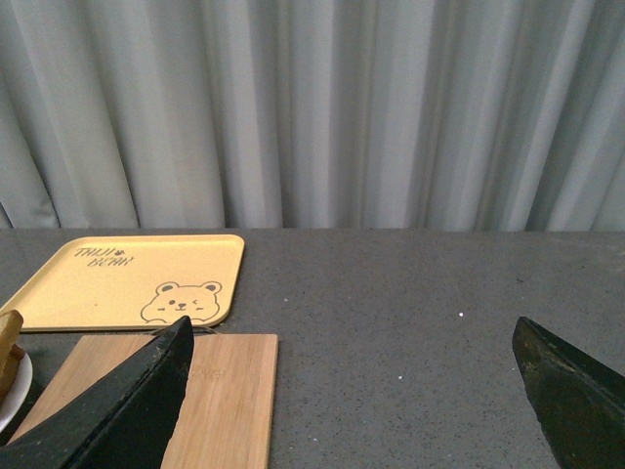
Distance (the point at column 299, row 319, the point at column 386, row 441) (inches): 7.7
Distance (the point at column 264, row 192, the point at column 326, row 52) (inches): 10.1
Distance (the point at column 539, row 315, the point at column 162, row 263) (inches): 22.5
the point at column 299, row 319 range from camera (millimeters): 519
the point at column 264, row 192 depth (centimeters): 71.0
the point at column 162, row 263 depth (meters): 0.639
